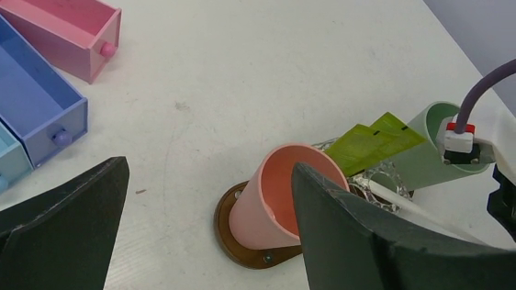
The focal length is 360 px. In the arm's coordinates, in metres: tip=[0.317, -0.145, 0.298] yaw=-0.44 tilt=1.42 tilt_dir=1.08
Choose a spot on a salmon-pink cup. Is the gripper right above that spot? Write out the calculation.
Salmon-pink cup: pixel (262, 221)
Going straight down, the gripper lands at: (142, 270)
Gap right in the image ≈ 0.084 m
Gap up in the image ≈ 0.024 m
Image right, in the arm's axes = (cos(yaw), sin(yaw)) = (cos(-0.44), sin(-0.44)) = (0.905, -0.426)
Image up, in the arm's axes = (-sin(yaw), cos(yaw)) = (0.426, 0.905)
Move = gap right × image right + gap up × image up = 0.084 × (0.905, -0.426) + 0.024 × (0.426, 0.905) = (0.086, -0.014) m
Goal = tip + move = (0.317, -0.145) + (0.086, -0.014) = (0.403, -0.159) m
Length of the move = √(0.086² + (-0.014)²) = 0.087 m
Lined up (within 0.02 m)? 0.087 ≥ 0.02, so no
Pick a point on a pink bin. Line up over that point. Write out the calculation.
Pink bin: pixel (72, 28)
Going straight down, the gripper lands at: (142, 270)
Gap right in the image ≈ -0.132 m
Gap up in the image ≈ 0.296 m
Image right, in the arm's axes = (cos(yaw), sin(yaw)) = (cos(-0.44), sin(-0.44)) = (0.905, -0.426)
Image up, in the arm's axes = (-sin(yaw), cos(yaw)) = (0.426, 0.905)
Move = gap right × image right + gap up × image up = -0.132 × (0.905, -0.426) + 0.296 × (0.426, 0.905) = (0.007, 0.324) m
Goal = tip + move = (0.317, -0.145) + (0.007, 0.324) = (0.324, 0.179) m
Length of the move = √(0.007² + 0.324²) = 0.324 m
Lined up already (within 0.02 m)? 0.324 ≥ 0.02, so no
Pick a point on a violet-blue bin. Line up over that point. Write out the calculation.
Violet-blue bin: pixel (35, 102)
Going straight down, the gripper lands at: (142, 270)
Gap right in the image ≈ -0.150 m
Gap up in the image ≈ 0.180 m
Image right, in the arm's axes = (cos(yaw), sin(yaw)) = (cos(-0.44), sin(-0.44)) = (0.905, -0.426)
Image up, in the arm's axes = (-sin(yaw), cos(yaw)) = (0.426, 0.905)
Move = gap right × image right + gap up × image up = -0.150 × (0.905, -0.426) + 0.180 × (0.426, 0.905) = (-0.059, 0.227) m
Goal = tip + move = (0.317, -0.145) + (-0.059, 0.227) = (0.258, 0.082) m
Length of the move = √((-0.059)² + 0.227²) = 0.235 m
Lined up already (within 0.02 m)? 0.235 ≥ 0.02, so no
